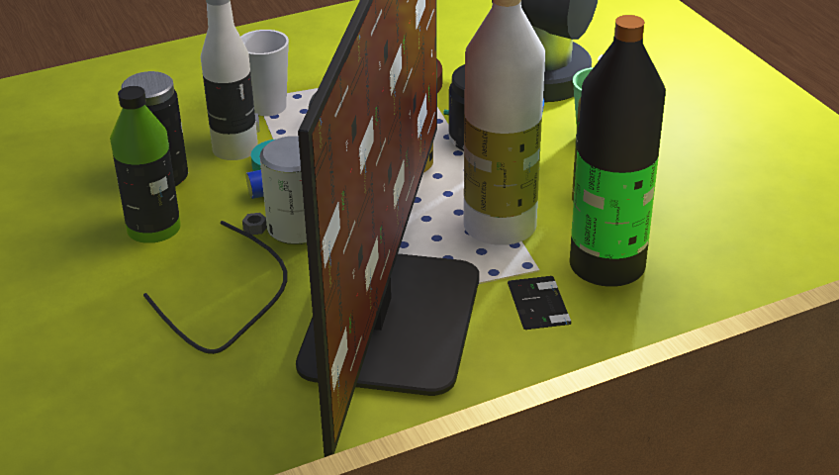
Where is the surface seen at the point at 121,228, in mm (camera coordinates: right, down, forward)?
(-360, -11, 1583)

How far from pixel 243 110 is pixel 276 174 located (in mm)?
206

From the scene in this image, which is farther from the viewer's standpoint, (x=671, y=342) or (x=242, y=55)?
(x=242, y=55)

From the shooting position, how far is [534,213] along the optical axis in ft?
5.067

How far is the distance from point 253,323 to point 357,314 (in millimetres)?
253

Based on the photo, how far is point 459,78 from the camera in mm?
1665

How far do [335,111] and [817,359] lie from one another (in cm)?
46.2

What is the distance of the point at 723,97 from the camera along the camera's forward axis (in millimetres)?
1809

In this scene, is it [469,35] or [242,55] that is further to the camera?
[469,35]

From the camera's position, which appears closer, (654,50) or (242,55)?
(242,55)

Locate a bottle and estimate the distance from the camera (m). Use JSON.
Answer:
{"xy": [143, 170], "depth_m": 1.497}

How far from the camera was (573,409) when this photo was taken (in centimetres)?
101.2

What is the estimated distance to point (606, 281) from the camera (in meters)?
1.478

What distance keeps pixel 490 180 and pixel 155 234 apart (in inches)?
15.83

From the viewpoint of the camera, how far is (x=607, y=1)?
2044 millimetres

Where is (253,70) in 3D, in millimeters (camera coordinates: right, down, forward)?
(-219, -220, 1732)

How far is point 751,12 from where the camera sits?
3.833 meters

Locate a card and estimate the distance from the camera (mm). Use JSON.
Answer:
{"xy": [538, 303], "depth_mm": 1459}

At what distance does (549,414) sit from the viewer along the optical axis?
1002 millimetres
